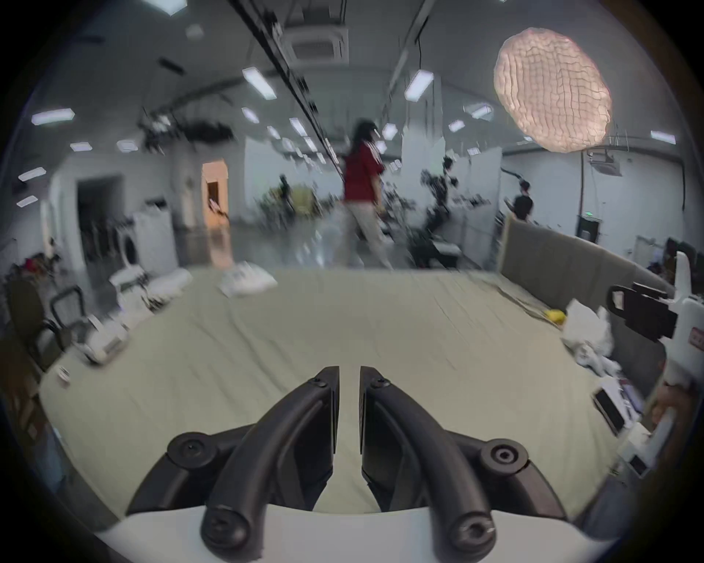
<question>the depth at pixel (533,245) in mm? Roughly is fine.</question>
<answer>786mm</answer>
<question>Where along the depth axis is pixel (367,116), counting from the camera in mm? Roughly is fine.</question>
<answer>5414mm</answer>
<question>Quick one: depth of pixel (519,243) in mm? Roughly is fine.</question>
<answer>897mm</answer>
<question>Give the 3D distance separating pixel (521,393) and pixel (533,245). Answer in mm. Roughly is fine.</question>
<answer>833mm</answer>
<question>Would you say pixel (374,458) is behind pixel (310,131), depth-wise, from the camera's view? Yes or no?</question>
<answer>no</answer>
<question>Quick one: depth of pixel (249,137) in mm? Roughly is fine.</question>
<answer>5117mm</answer>
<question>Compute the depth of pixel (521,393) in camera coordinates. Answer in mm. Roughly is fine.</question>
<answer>327mm</answer>
